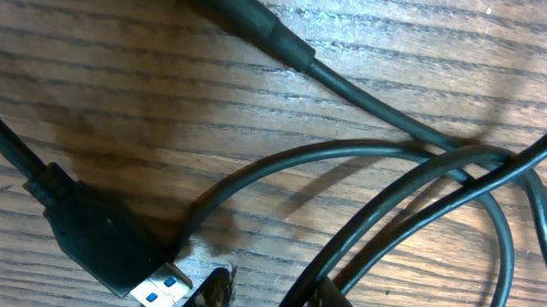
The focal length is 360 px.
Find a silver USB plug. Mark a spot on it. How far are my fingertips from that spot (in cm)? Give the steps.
Where the fingertips would meet: at (271, 289), depth ≈ 9.5 cm
Silver USB plug: at (165, 287), depth ≈ 9.4 cm
Ahead = object depth - fingertip depth = 9.4 - 9.5 = -0.1 cm
Right of the fingertips ≈ -2.8 cm
Down from the fingertips ≈ -0.1 cm
Distance = √(ahead² + right² + down²) = √((-0.1)² + (-2.8)² + (-0.1)²) = 2.8 cm
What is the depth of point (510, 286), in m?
0.126
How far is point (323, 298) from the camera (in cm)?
7.6
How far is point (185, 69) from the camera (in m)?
0.086
